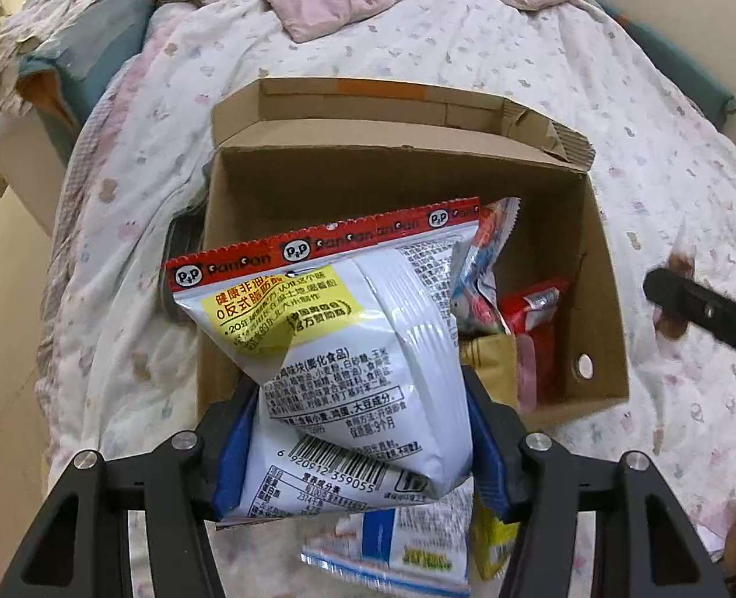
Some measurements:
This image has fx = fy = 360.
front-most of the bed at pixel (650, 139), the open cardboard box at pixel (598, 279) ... The open cardboard box.
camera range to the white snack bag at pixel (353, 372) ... 76 mm.
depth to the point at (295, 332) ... 77 mm.
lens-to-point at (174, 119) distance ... 357 mm.
